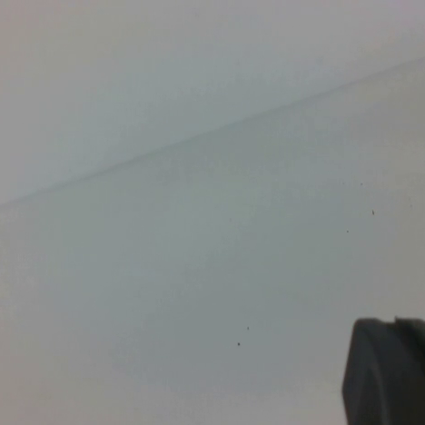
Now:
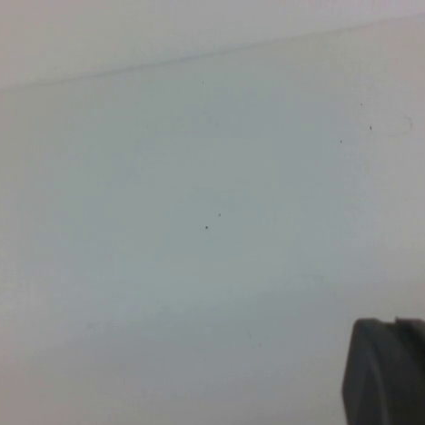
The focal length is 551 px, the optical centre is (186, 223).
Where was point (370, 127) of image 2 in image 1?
[374, 216]
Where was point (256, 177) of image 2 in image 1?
[279, 285]
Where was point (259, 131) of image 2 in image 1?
[272, 229]
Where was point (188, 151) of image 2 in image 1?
[210, 258]
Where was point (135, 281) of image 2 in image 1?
[190, 418]
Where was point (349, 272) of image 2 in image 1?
hidden
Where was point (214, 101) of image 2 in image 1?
[224, 195]
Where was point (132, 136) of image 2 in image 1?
[154, 245]
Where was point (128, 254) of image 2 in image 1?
[178, 387]
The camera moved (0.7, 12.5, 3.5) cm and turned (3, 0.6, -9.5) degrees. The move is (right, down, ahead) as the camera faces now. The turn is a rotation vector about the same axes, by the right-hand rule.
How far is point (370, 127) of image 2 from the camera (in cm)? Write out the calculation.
Match in image 1: (374, 216)
Lens distortion: small
With the camera's turn undone = (374, 216) rotated by (-3, -0.6, 9.5) degrees = (364, 275)
Disparity in y = 275 − 127 = 148 px
Pixels from centre = 275 − 223 = 52 px
Depth = (focal length × move down − pixels from centre × move ahead) / disparity = (551 × 12.5 − 52 × 3.5) / 148 = (6887.5 − 182) / 148 = 6705.5 / 148 = 45.3 cm
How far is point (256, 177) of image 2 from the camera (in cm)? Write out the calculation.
Match in image 1: (279, 285)
Lens distortion: small
With the camera's turn undone = (279, 285) rotated by (-3, -0.6, 9.5) degrees = (260, 328)
Disparity in y = 328 − 177 = 151 px
Pixels from centre = 328 − 223 = 105 px
Depth = (focal length × move down − pixels from centre × move ahead) / disparity = (551 × 12.5 − 105 × 3.5) / 151 = (6887.5 − 367.5) / 151 = 6520 / 151 = 43.2 cm
